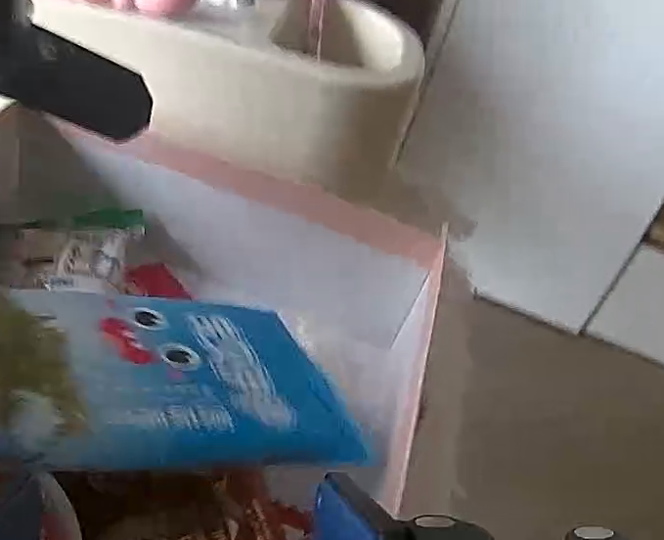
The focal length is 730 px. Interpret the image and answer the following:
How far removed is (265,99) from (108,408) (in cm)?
17.0

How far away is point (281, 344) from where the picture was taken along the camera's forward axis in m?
0.25

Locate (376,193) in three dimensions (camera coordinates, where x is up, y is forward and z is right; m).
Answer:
(0.038, 0.361, 0.022)

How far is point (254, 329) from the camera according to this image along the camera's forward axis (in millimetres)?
254

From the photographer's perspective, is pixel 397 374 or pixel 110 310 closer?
pixel 110 310

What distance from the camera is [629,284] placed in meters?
1.19

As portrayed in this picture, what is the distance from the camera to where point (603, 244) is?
3.781 feet

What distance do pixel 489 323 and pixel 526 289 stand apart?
88 millimetres

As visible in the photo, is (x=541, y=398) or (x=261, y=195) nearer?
(x=261, y=195)

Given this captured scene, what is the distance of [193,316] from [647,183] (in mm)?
1007

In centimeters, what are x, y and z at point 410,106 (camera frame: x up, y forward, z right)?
(7.7, 33.8, 3.9)

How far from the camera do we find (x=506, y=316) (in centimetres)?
126.4

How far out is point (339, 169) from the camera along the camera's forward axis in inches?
13.10

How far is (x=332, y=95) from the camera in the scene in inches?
12.19

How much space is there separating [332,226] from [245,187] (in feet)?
0.12

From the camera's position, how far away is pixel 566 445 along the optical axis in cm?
109.7

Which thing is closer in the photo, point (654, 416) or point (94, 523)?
point (94, 523)

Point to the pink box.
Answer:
[412,329]
